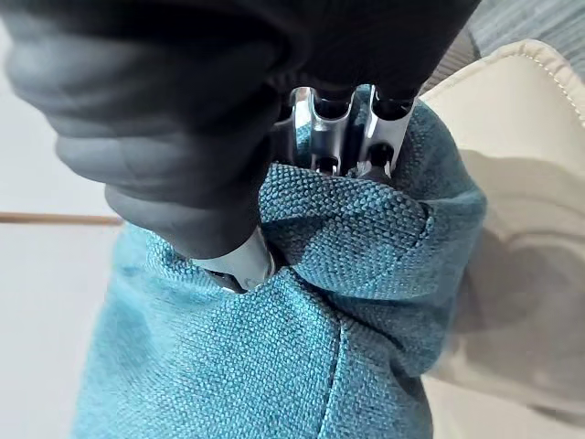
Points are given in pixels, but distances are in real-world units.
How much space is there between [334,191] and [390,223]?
19 mm

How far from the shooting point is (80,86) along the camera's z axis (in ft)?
0.14

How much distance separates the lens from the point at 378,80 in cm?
7.0

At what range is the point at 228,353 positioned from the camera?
10.4 cm

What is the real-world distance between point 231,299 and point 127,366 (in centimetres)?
6.8

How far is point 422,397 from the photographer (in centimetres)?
12.6

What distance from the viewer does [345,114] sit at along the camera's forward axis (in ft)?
0.30

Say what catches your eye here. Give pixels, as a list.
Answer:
- cream cushion (521, 137)

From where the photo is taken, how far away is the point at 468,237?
0.340ft

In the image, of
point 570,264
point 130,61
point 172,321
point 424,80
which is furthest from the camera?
point 570,264

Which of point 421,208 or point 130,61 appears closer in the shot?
point 130,61

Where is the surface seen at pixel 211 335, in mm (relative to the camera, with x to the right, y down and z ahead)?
(-29, 42, 110)

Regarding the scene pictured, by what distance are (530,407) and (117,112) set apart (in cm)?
35.1

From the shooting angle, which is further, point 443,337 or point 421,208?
point 443,337

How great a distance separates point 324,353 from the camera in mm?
92

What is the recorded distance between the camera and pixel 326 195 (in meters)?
0.09

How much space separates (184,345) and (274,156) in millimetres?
85

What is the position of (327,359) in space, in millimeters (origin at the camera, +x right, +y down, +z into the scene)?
(14, 43, 91)
